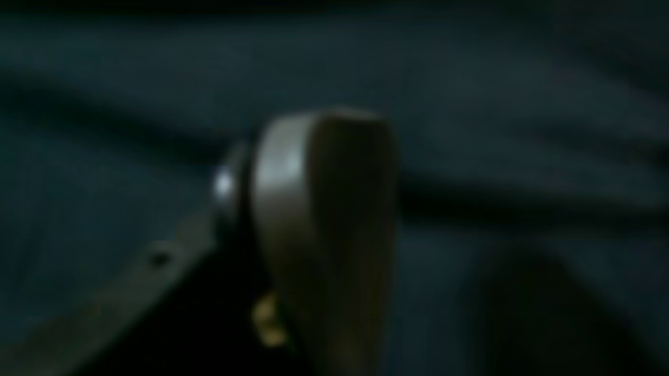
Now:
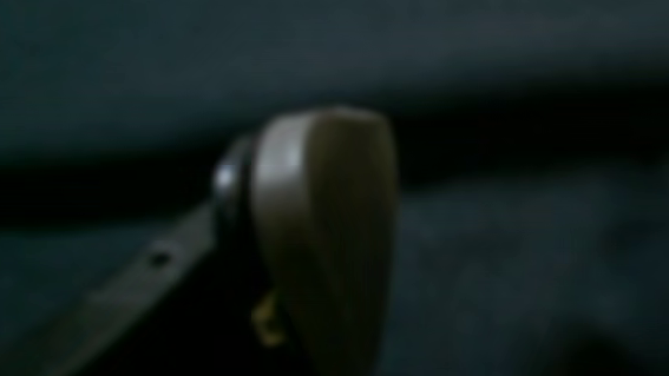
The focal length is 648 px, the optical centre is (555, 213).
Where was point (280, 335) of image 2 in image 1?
on the gripper
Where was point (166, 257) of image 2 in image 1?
on the gripper
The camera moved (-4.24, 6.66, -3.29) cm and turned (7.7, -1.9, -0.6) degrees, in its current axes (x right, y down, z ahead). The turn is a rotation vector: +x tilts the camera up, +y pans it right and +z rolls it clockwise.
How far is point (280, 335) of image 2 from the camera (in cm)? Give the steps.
In image 1: it moves with the camera, so can't triangulate
Depth by eye ≈ 8.3 cm
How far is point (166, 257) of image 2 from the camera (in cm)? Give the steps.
In image 1: it moves with the camera, so can't triangulate
Depth by eye ≈ 7.4 cm
